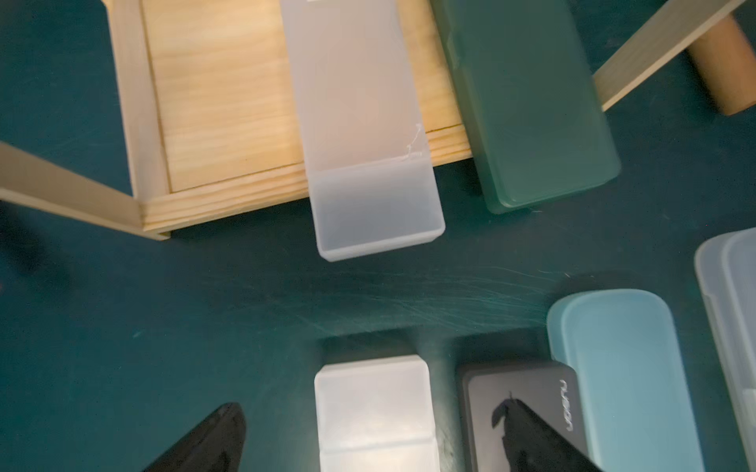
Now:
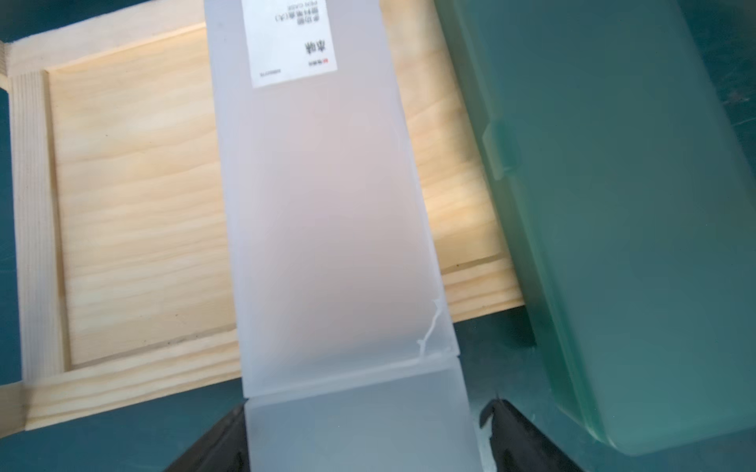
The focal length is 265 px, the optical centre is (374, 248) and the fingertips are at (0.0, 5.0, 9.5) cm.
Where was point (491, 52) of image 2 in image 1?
out of view
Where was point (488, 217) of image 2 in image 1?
[450, 102]
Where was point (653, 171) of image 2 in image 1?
[541, 62]
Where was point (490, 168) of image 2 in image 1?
[451, 62]
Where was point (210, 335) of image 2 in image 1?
[270, 170]
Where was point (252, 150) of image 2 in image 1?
[306, 39]
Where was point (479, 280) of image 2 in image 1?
[444, 137]
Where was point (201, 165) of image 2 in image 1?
[259, 63]
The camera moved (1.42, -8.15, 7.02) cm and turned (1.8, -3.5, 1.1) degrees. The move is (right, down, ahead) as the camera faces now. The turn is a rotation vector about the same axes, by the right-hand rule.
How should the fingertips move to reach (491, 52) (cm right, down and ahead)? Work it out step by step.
Match in image 1: out of view, so can't triangulate
Estimated depth ≈ 10.8 cm
Right of the camera ≈ 4.8 cm
Down from the camera ≈ -7.5 cm
Offset = (right, down, depth) - fingertips = (4.8, -7.5, 10.8) - (0.0, 5.0, 9.5) = (4.8, -12.5, 1.3) cm
Between the fingers? no
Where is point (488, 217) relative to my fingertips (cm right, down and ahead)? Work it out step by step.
Match in image 1: (450, 102)
Lens distortion: small, but non-square pixels can throw off triangulation
Estimated depth ≈ 12.1 cm
Right of the camera = (x - centre x) · depth / focal length = (488 - 374) · 12.1 / 265 = 5.2 cm
Down from the camera = (y - centre y) · depth / focal length = (217 - 248) · 12.1 / 265 = -1.4 cm
Offset = (right, down, depth) - fingertips = (5.2, -1.4, 12.1) - (0.0, 5.0, 9.5) = (5.2, -6.4, 2.6) cm
Between the fingers? no
